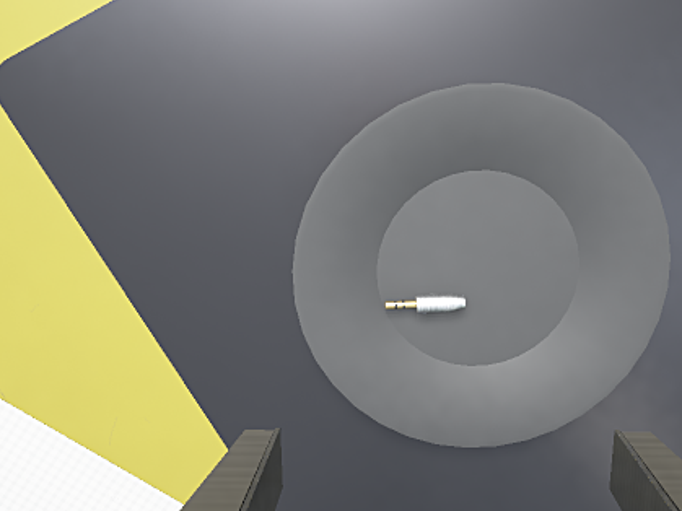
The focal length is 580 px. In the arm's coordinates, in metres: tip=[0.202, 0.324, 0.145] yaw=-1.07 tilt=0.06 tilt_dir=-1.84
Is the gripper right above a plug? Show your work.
Plug: pixel (430, 303)
Spot straight below the gripper: (411, 280)
Gap right in the picture ≈ 0.008 m
Gap up in the picture ≈ -0.009 m
Picture right, in the arm's axes = (cos(yaw), sin(yaw)) = (cos(-1.07), sin(-1.07)) = (0.480, -0.877)
Picture up, in the arm's axes = (-sin(yaw), cos(yaw)) = (0.877, 0.480)
Move = gap right × picture right + gap up × picture up = 0.008 × (0.480, -0.877) + (-0.009) × (0.877, 0.480) = (-0.004, -0.011) m
New position = tip + move = (0.202, 0.324) + (-0.004, -0.011) = (0.198, 0.313) m
Length of the move = √((-0.004)² + (-0.011)²) = 0.012 m
Lined up (within 0.02 m)? 0.012 < 0.02, so yes
